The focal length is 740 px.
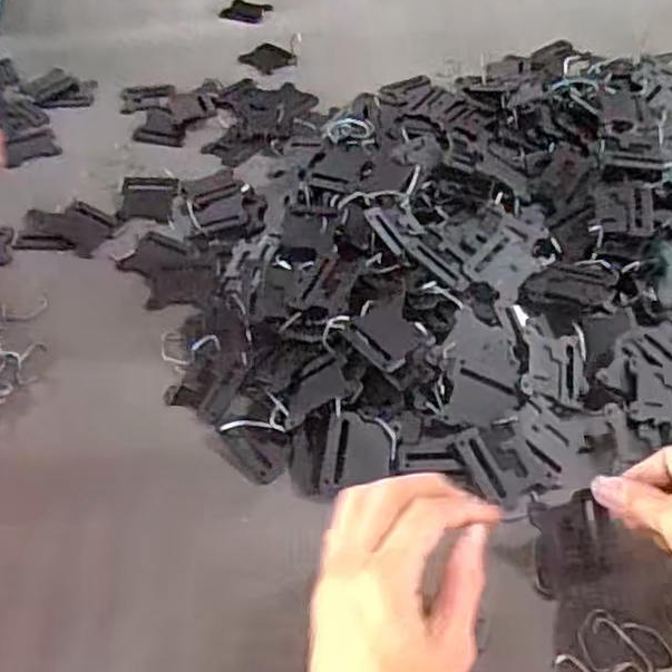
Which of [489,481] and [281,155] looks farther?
[281,155]

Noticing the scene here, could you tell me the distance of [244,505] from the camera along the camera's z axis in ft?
1.431

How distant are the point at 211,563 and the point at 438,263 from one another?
25.4 centimetres

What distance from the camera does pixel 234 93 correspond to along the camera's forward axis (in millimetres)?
735

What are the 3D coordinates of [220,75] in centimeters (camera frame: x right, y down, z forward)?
(-12.2, -27.5, 77.9)

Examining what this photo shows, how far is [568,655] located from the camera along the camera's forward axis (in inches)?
14.71

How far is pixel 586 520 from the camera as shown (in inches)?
15.92

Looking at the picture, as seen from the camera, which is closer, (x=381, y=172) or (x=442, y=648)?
(x=442, y=648)

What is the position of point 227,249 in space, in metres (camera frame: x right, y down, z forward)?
(-0.084, -0.068, 0.576)

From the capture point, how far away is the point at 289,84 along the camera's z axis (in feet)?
2.451

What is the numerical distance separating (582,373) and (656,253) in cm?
11.9

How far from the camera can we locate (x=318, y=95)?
73.7 cm

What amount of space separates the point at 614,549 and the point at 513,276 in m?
0.201

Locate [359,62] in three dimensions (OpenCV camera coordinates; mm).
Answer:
(25, -296, 800)

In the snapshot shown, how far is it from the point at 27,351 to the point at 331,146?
296mm

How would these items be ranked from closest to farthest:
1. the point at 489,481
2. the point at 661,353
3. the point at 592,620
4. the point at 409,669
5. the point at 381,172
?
the point at 409,669
the point at 592,620
the point at 489,481
the point at 661,353
the point at 381,172

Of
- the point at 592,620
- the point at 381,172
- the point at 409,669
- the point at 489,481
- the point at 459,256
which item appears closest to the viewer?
the point at 409,669

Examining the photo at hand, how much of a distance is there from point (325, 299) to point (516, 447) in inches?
6.26

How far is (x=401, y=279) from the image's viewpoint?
20.37 inches

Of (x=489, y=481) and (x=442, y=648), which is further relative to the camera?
(x=489, y=481)

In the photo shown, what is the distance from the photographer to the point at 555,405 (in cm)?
46.8

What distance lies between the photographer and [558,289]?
1.711 ft

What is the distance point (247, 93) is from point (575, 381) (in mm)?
446
